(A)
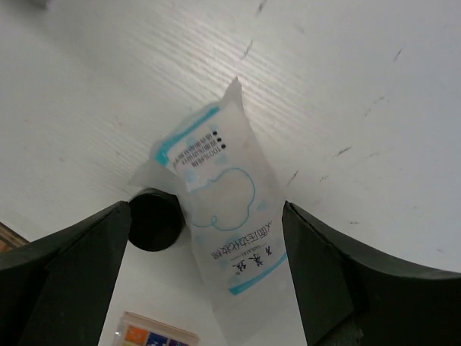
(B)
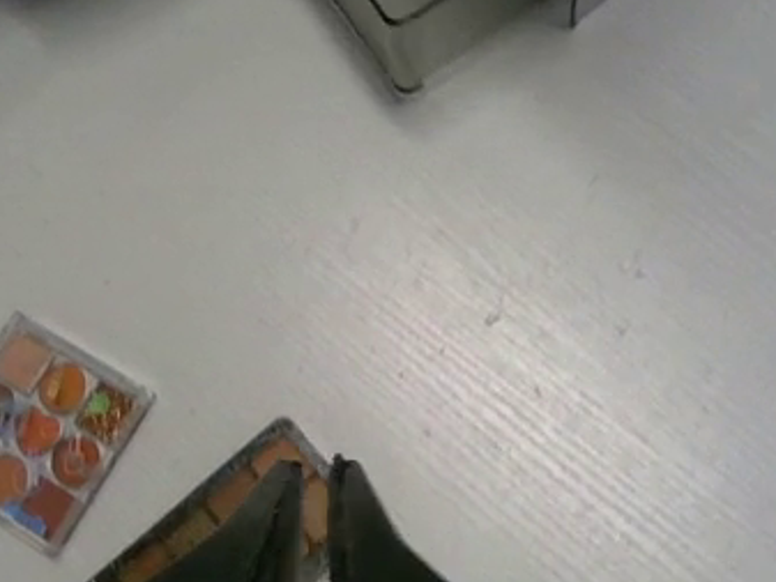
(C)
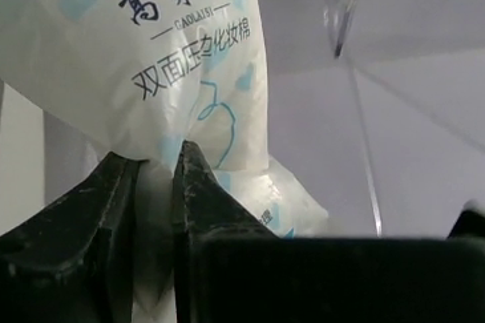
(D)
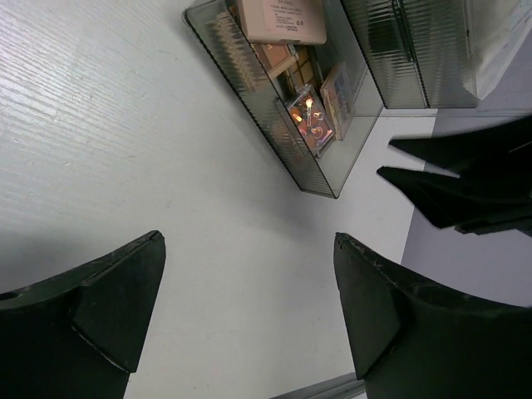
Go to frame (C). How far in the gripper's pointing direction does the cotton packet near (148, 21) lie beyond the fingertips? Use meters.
0.013 m
